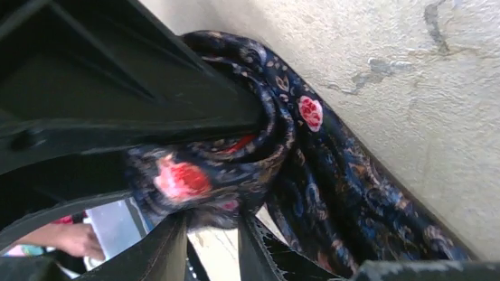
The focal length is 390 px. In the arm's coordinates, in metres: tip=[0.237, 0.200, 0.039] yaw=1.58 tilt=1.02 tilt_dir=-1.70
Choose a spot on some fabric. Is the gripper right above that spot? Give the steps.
Fabric: pixel (299, 167)
Spot straight below the gripper: (208, 217)
Gap right in the image ~ 0.013 m
Gap up in the image ~ 0.021 m
Image right, in the arm's axes = (cos(yaw), sin(yaw)) = (cos(1.58), sin(1.58)) = (-0.009, 1.000)
Image up, in the arm's axes = (-sin(yaw), cos(yaw)) = (-1.000, -0.009)
Move = gap right * image right + gap up * image up = 0.013 * (-0.009, 1.000) + 0.021 * (-1.000, -0.009) = (-0.021, 0.013) m
Goal = tip + move = (0.237, 0.200) + (-0.021, 0.013) = (0.216, 0.213) m
Length of the move = sqrt((-0.021)**2 + 0.013**2) = 0.025 m
Lined up (within 0.02 m)? 0.025 >= 0.02, so no
